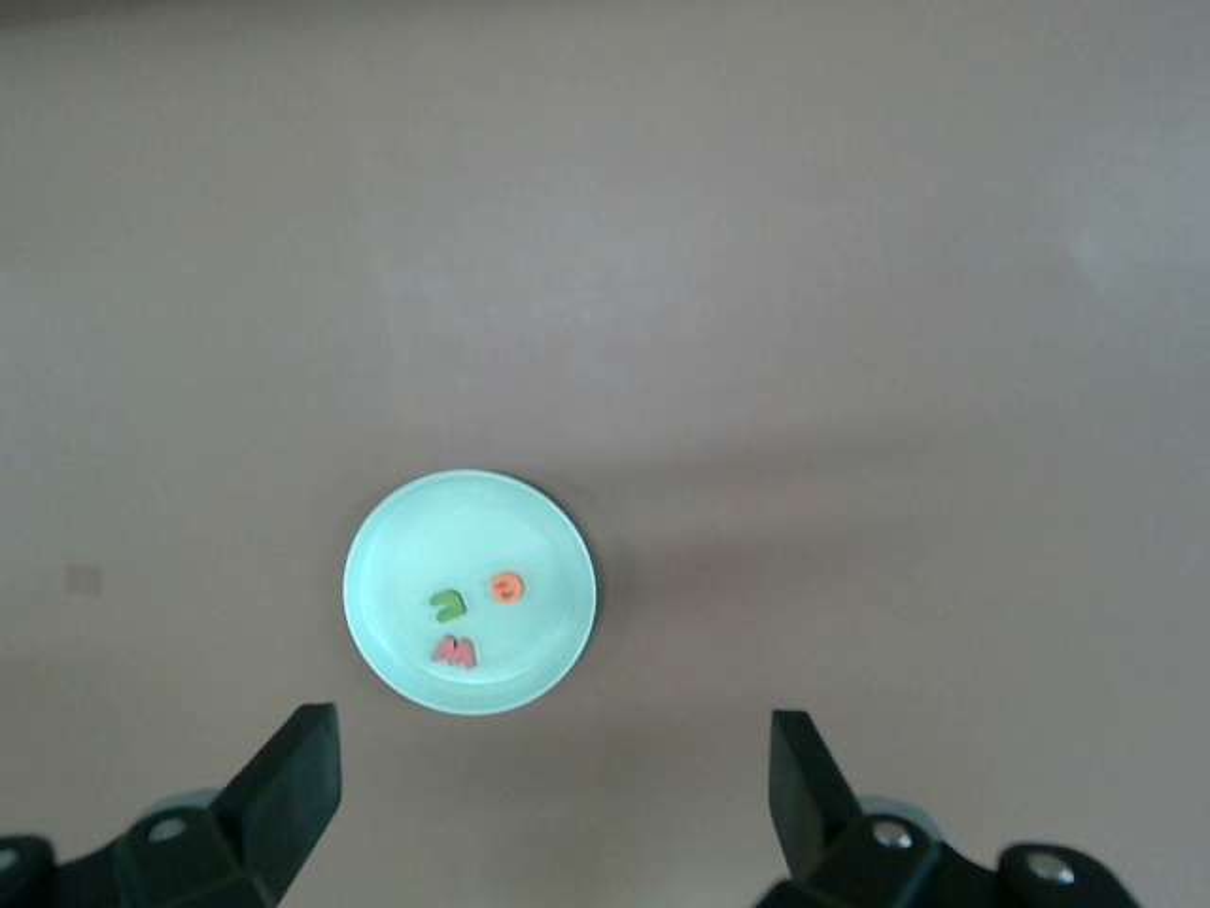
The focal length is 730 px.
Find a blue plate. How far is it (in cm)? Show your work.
Position in the image: (467, 572)
Endpoints: (345, 593), (594, 593)
Size in the image = 594 - 345 = 249 px
Actual size: about 19.6 cm
Distance from the camera = focal length * actual size / size in the image = 730 * 19.6 / 249 = 57.5 cm
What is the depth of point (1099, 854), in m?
0.63
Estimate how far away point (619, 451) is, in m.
0.58
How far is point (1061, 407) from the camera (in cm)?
58.0
